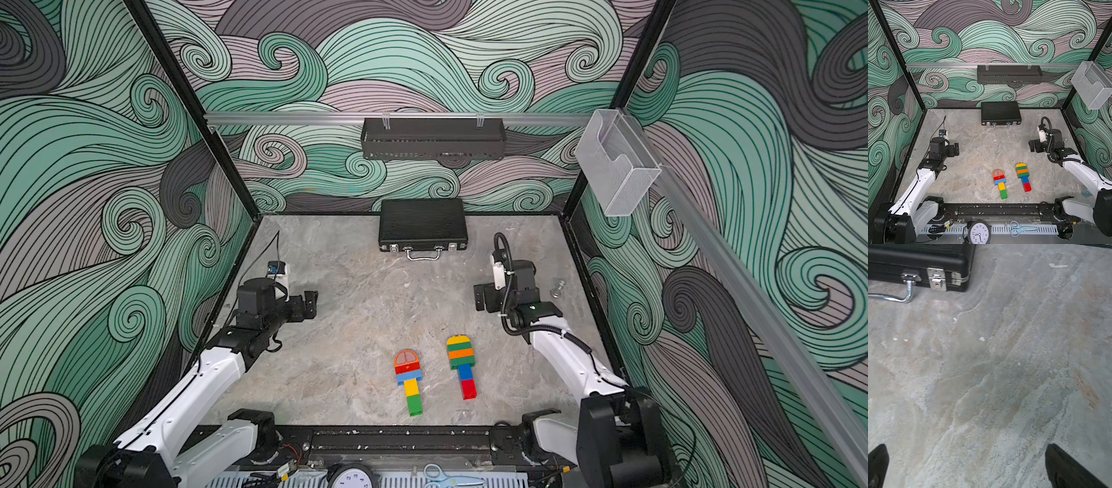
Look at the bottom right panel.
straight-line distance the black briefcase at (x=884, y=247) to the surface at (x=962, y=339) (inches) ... 7.1
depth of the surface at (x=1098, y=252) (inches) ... 15.3
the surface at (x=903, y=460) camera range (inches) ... 7.5
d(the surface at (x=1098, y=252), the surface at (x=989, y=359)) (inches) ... 13.7
